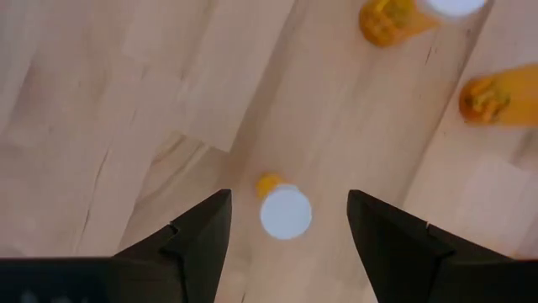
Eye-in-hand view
Q1. 1.4 centimeters wide hole, the white cap at pixel (x=287, y=209) pass or not
(Y/N)
A1. N

Q2. Farther one, the white cap at pixel (x=287, y=209) or the bottle at pixel (x=499, y=95)? Reply in plain English.
A2. Of the white cap at pixel (x=287, y=209) and the bottle at pixel (x=499, y=95), the one farther from the camera is the bottle.

